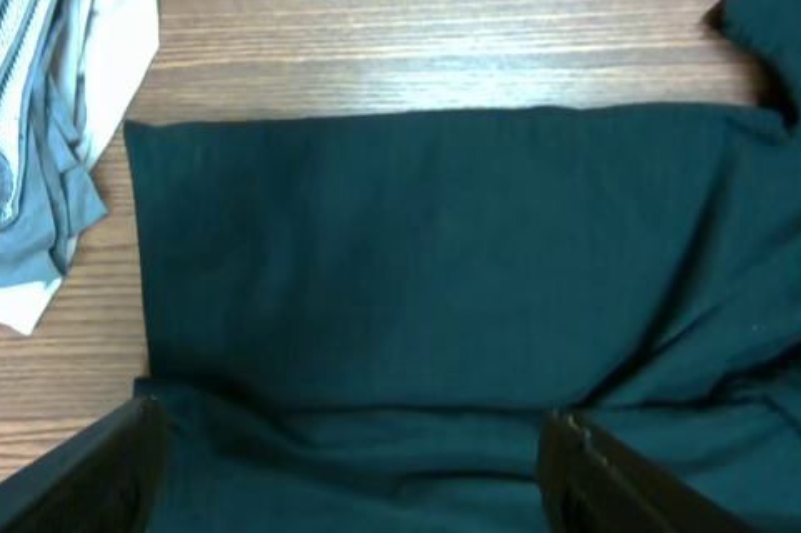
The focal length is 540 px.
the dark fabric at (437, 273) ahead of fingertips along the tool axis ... 21.4 cm
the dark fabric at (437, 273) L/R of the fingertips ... right
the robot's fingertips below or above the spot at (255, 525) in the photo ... above
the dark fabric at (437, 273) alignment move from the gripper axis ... right: 5.0 cm, down: 9.4 cm
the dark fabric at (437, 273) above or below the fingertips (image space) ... above
